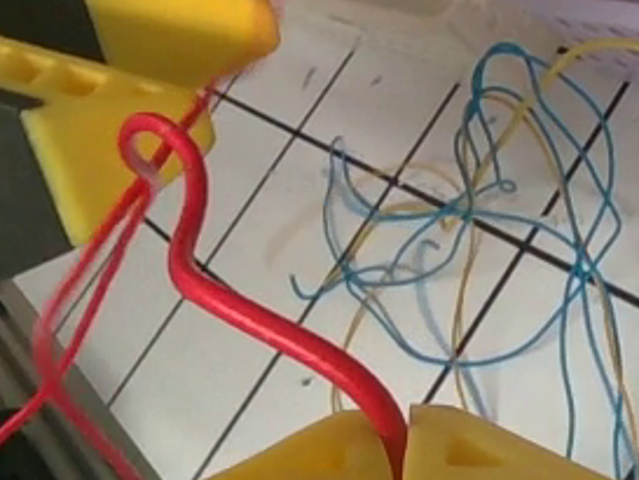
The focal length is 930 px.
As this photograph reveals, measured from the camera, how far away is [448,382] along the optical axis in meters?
0.42

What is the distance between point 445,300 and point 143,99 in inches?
10.41

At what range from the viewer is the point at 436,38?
427mm

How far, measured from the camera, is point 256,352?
0.51 meters

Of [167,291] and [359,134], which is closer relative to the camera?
[359,134]

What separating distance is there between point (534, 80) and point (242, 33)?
244 mm

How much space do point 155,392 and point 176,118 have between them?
370mm

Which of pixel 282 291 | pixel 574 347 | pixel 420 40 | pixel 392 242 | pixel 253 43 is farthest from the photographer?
pixel 282 291

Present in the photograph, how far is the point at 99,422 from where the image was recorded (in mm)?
570

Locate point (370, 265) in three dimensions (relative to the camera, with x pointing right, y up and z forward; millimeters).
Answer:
(27, -12, 482)

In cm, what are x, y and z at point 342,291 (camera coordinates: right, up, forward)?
(1.3, -2.6, 48.8)

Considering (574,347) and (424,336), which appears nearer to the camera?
(574,347)

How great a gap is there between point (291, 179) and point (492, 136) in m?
0.14

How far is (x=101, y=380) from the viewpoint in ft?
1.93

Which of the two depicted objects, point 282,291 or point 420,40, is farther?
point 282,291

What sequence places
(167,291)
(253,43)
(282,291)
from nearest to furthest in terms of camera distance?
(253,43), (282,291), (167,291)

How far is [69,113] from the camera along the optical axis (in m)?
0.20

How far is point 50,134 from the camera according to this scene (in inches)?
7.62

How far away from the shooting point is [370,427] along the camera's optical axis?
8.8 centimetres

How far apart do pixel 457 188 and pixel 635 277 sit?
0.374 feet

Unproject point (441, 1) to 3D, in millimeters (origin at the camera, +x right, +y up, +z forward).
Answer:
(73, 142, 538)

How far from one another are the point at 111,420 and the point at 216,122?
0.674 ft

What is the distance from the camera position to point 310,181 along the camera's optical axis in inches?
21.50
